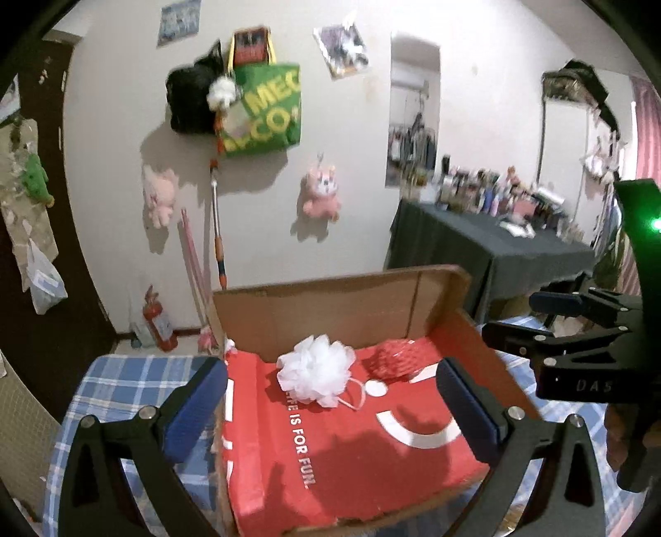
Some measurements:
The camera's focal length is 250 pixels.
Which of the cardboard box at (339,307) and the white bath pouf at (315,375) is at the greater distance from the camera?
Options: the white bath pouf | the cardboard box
the cardboard box
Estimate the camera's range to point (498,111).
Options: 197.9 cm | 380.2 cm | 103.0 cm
103.0 cm
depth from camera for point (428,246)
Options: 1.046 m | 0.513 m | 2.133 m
1.046 m
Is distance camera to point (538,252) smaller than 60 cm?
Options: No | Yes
No
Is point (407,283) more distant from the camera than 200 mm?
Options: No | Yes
Yes
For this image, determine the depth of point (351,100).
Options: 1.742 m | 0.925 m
0.925 m
